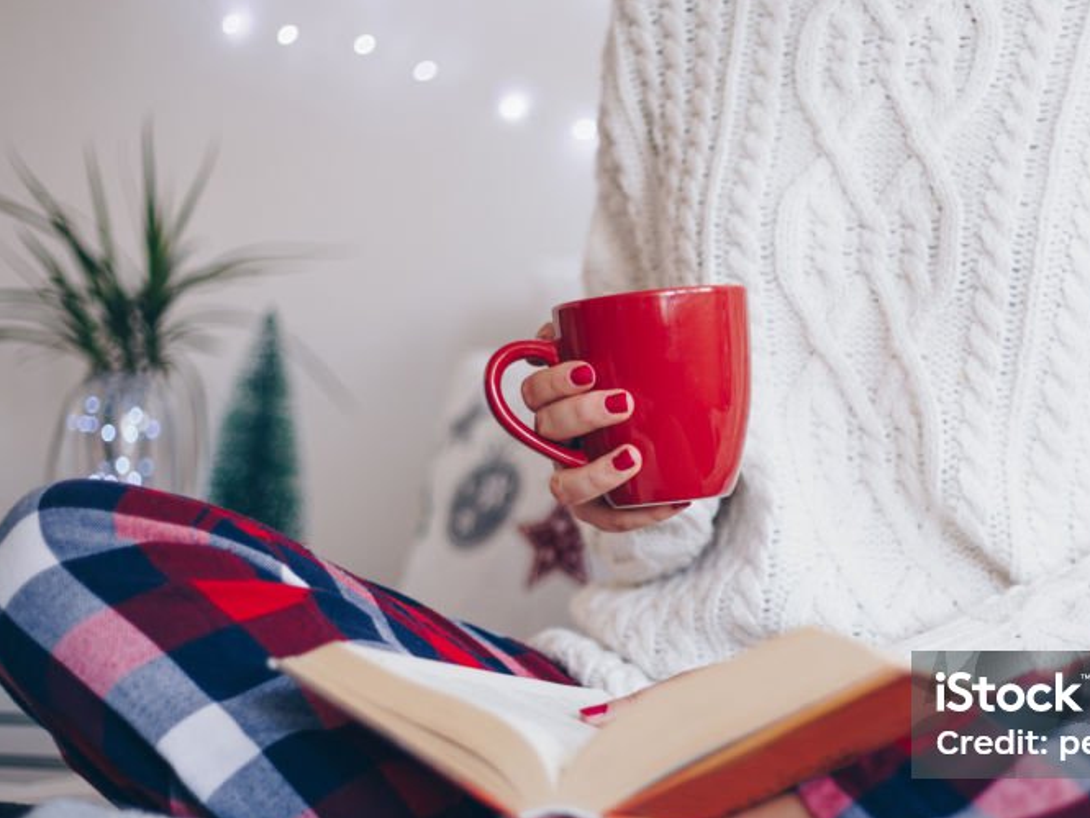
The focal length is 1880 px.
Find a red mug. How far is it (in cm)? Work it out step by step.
Location: (661, 386)
Endpoints: (510, 341), (744, 418)
Size in pixels = sqrt((744 - 510)**2 + (418 - 341)**2) = 246 px
Actual size ~ 11.4 cm
Depth = focal length * actual size / size in pixels = 1880 * 11.4 / 246 = 87.1 cm
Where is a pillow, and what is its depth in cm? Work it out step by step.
Location: (489, 523)
Endpoints: (459, 366), (517, 638)
Size in pixels = sqrt((517 - 459)**2 + (638 - 366)**2) = 278 px
Actual size ~ 22.7 cm
Depth = focal length * actual size / size in pixels = 1880 * 22.7 / 278 = 153.5 cm
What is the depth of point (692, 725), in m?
0.684
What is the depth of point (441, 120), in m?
1.947
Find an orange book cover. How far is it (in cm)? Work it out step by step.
Location: (649, 730)
Endpoints: (276, 664), (905, 730)
Size in pixels = sqrt((905 - 276)**2 + (730 - 664)**2) = 632 px
Actual size ~ 23.2 cm
Depth = focal length * actual size / size in pixels = 1880 * 23.2 / 632 = 69.0 cm
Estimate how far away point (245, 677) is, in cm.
81.8
